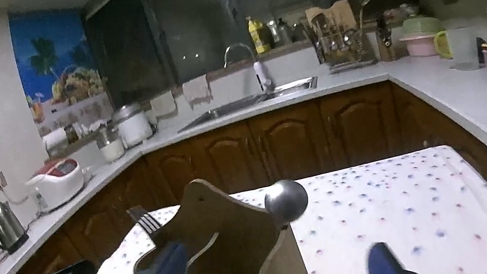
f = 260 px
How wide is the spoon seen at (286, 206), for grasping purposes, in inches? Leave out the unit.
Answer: 1.4
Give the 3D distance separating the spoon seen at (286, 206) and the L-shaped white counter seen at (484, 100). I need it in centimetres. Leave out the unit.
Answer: 58.5
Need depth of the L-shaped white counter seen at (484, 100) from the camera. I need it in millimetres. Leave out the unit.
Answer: 464
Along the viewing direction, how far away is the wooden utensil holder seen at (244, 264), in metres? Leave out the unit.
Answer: 0.236
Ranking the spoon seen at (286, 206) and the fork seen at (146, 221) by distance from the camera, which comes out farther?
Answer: fork
